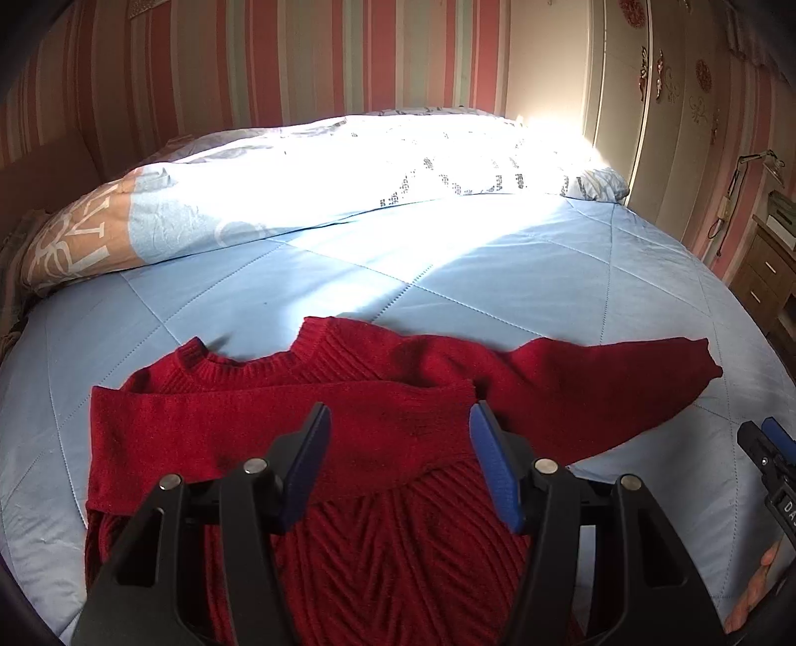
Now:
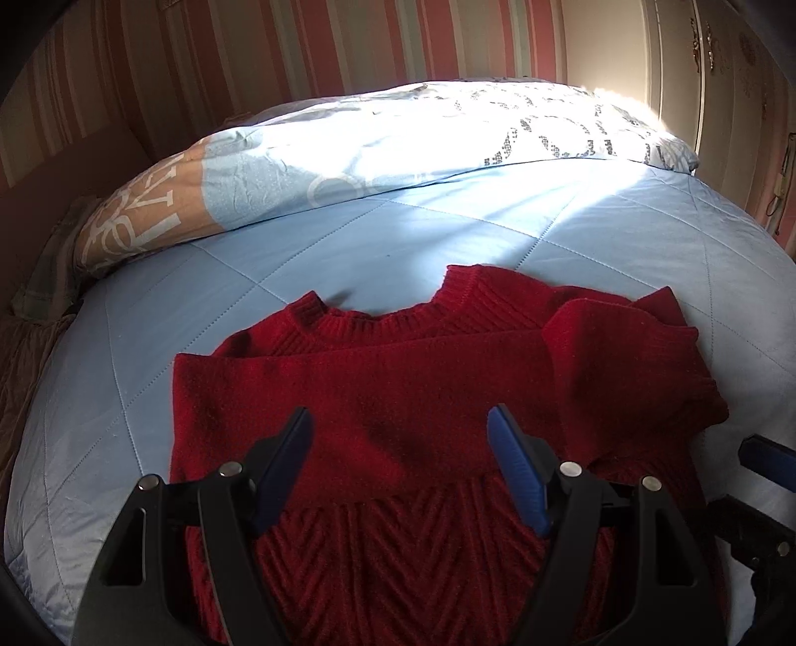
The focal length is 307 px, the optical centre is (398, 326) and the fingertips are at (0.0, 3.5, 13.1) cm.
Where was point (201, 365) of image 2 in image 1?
[110, 398]
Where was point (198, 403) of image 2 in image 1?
[107, 429]
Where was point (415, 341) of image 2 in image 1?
[263, 388]
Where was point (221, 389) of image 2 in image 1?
[123, 419]
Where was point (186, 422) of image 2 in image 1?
[98, 444]
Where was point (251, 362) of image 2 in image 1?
[145, 398]
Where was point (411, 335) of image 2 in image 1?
[262, 382]
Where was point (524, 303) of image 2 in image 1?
[366, 355]
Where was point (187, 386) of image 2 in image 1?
[100, 415]
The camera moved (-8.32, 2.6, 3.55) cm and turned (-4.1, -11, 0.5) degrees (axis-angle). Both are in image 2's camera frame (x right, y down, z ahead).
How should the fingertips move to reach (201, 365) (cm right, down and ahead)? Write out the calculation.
Same point in image 1: (110, 398)
Lens distortion: too large to triangulate
Estimated depth ≈ 22.8 cm
Right of the camera ≈ -17.4 cm
Down from the camera ≈ 3.5 cm
Offset = (right, down, depth) - fingertips = (-17.4, 3.5, 22.8) - (0.0, 3.5, 13.1) = (-17.4, 0.0, 9.7) cm
Between the fingers? no
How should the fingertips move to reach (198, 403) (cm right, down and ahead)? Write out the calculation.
Same point in image 1: (107, 429)
Lens distortion: too large to triangulate
Estimated depth ≈ 20.8 cm
Right of the camera ≈ -16.6 cm
Down from the camera ≈ 6.3 cm
Offset = (right, down, depth) - fingertips = (-16.6, 6.3, 20.8) - (0.0, 3.5, 13.1) = (-16.6, 2.8, 7.7) cm
Between the fingers? no
